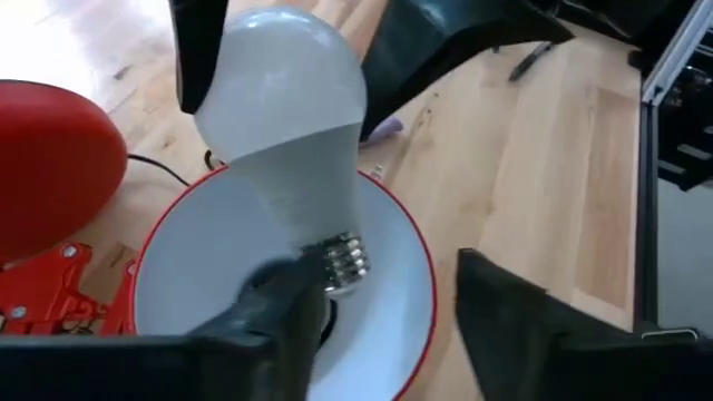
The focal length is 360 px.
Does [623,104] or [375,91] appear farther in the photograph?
[623,104]

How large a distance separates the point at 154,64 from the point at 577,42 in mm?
538

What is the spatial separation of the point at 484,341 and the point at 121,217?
0.308 m

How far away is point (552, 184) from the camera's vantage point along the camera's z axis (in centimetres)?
37.0

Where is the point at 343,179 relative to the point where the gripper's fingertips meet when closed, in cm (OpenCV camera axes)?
(-1.6, -2.8, 2.0)

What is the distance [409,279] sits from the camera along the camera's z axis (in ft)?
0.559

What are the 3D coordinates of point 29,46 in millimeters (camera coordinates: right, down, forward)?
(-334, -160, 362)

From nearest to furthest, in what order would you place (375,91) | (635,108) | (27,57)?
(375,91) < (27,57) < (635,108)

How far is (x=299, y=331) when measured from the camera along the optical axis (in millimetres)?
74

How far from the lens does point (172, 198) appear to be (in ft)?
1.003

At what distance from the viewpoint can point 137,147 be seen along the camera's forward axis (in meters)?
0.325

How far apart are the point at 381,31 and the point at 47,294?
0.231 metres

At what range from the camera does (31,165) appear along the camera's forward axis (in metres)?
0.194

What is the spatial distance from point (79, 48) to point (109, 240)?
0.748 feet

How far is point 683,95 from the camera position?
18.50 inches

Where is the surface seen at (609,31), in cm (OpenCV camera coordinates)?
(36.3, -25.0, 51.7)

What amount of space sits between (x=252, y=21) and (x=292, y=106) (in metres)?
0.027

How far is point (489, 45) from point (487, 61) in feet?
1.223

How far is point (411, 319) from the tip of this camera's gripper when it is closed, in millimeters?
64

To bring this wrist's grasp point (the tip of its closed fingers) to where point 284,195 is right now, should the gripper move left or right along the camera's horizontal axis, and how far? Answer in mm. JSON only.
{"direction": "left", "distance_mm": 36}

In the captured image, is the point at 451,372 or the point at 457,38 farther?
the point at 451,372

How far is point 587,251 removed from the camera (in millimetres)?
338

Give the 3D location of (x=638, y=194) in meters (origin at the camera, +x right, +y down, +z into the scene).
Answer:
(0.296, -0.010, 0.378)

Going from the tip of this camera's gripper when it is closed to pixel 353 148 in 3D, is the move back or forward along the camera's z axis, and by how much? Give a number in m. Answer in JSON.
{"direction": "forward", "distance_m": 0.020}

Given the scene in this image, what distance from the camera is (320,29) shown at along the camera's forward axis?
0.114 metres

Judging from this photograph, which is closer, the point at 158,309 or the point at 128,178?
the point at 158,309

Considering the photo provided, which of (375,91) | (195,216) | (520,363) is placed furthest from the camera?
(195,216)
